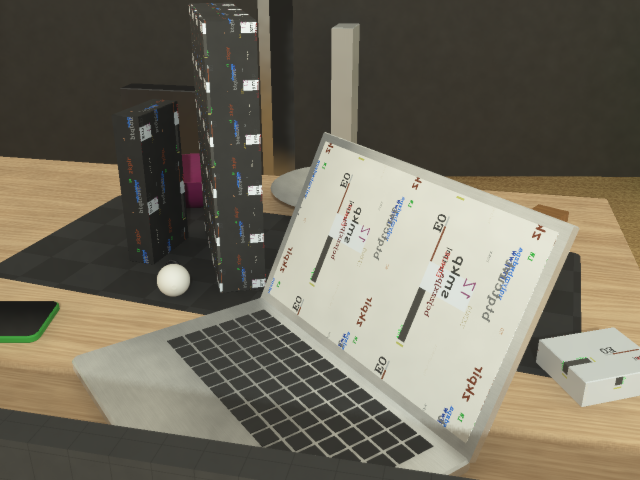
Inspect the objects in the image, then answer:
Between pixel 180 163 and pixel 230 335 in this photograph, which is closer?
pixel 230 335

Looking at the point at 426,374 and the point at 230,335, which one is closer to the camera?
the point at 426,374

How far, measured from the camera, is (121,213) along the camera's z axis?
1.031 m

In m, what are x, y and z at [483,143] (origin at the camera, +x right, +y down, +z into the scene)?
(0.839, -0.495, 3.538)

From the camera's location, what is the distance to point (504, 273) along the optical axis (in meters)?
0.537

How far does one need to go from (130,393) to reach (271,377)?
0.125 m

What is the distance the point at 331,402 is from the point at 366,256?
143 millimetres

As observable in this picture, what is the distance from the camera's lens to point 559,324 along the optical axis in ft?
2.416

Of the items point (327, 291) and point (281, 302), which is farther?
point (281, 302)

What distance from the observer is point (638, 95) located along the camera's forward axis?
3.434m

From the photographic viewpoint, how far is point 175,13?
3289mm

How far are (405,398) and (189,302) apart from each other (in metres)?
0.301

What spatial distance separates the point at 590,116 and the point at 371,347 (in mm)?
3223

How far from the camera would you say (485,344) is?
53.8 centimetres

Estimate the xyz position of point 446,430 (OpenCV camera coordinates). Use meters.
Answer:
(0.101, 0.152, 0.549)

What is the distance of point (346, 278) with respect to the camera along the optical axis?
0.670 metres

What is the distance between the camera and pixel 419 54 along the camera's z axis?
3.359 metres
